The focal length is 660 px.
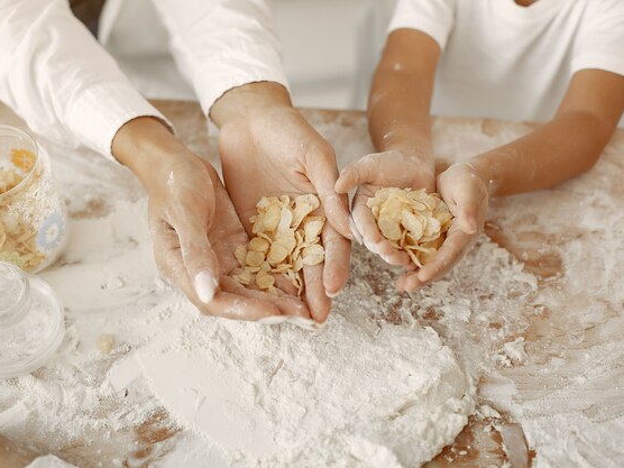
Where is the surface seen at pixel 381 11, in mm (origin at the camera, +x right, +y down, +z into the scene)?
(163, -525, 1570)

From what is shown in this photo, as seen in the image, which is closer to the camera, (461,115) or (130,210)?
(130,210)

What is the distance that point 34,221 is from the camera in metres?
0.90

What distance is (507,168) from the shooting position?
98 centimetres

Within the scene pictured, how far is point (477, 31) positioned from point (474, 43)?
25mm

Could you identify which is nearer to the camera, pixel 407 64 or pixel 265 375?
pixel 265 375

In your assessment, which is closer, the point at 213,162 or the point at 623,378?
the point at 623,378

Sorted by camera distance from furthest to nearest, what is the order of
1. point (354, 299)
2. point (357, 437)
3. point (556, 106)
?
1. point (556, 106)
2. point (354, 299)
3. point (357, 437)

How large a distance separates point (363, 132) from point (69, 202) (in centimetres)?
49

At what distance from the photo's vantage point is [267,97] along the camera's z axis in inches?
41.7

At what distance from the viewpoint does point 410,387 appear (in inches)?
31.6

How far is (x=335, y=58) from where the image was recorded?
2.31m

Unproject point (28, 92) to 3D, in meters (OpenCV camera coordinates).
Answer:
(-0.43, -0.21, 1.00)

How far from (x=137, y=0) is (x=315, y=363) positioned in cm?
83

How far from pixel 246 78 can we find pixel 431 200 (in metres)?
0.38

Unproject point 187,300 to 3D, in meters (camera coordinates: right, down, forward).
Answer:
(-0.17, 0.09, 0.91)

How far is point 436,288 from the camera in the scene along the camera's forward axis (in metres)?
0.93

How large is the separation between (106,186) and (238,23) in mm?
357

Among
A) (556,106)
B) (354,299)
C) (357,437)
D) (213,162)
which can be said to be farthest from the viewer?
(556,106)

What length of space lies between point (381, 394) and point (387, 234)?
0.67 feet

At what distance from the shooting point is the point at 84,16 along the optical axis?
1.37m

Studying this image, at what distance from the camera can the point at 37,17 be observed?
3.37 ft

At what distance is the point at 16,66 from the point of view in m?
1.00
